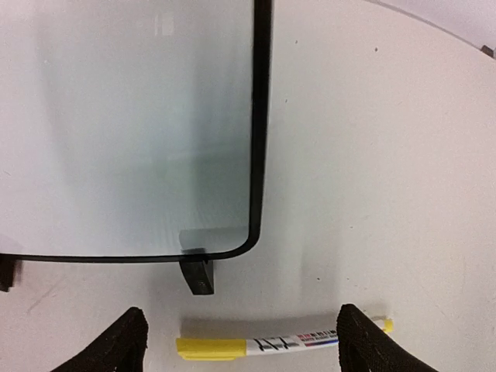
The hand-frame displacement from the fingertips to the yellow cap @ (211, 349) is 2 centimetres to the left, 6 centimetres down and 2 centimetres forward.
